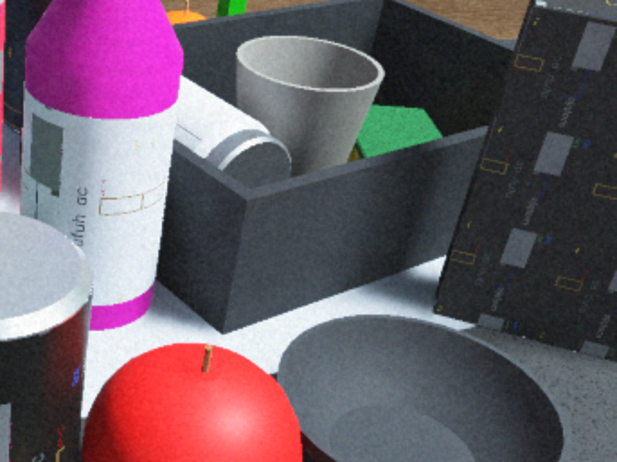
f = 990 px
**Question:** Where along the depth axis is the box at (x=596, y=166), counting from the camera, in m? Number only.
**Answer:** 0.485

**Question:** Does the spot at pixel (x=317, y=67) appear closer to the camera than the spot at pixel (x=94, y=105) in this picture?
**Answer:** no

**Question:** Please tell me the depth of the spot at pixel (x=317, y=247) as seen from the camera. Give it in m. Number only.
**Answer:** 0.501

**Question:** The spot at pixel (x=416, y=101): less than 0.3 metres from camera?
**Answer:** no

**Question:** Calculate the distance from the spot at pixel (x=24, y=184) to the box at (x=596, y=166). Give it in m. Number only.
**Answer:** 0.259

